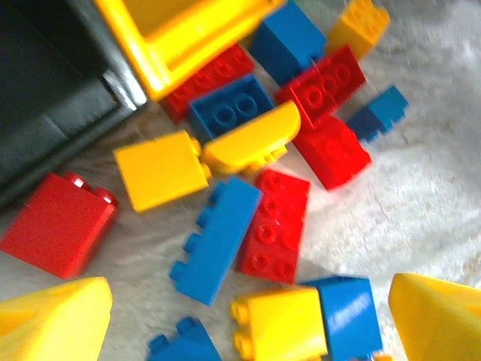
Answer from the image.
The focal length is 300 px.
To put the black container at x=72, y=52 where the yellow bin at x=169, y=37 is, should it go right or left in the photo?
A) right B) left
A) right

In the picture, is the square yellow brick at x=281, y=327 further left or further right than the yellow bin at x=169, y=37?
A) right B) left
A) right

In the picture, would the black container at x=72, y=52 be moved right or left to get to the blue brick at x=224, y=222?
A) right B) left
A) right

fingertips past the blue brick at x=224, y=222 after moving the gripper 3 centimeters forward?
A) No B) Yes
A) No

In which vertical direction, as seen in the image, should the gripper move to get farther from the yellow bin at x=169, y=37?
A) up B) down
B) down

If the robot picked up the square yellow brick at x=281, y=327, which way would it have to carry it in the image to reach the blue brick at x=224, y=222, down or up?
A) down B) up
B) up

